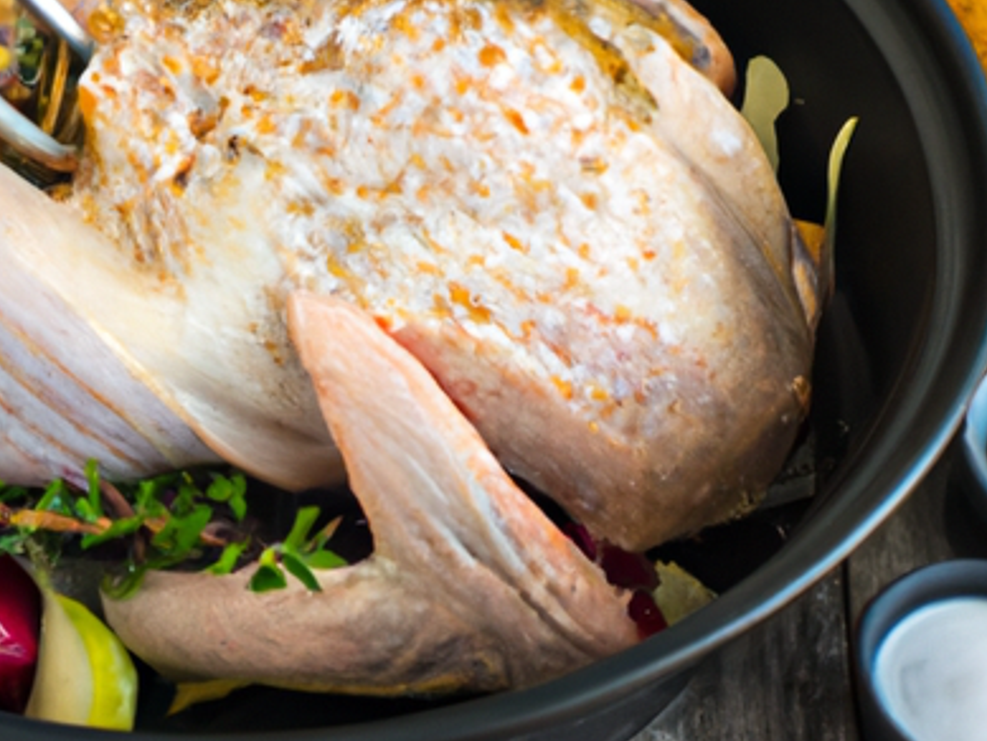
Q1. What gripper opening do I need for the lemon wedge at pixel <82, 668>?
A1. 3.2 cm.

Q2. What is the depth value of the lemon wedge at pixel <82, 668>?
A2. 69.4 cm.

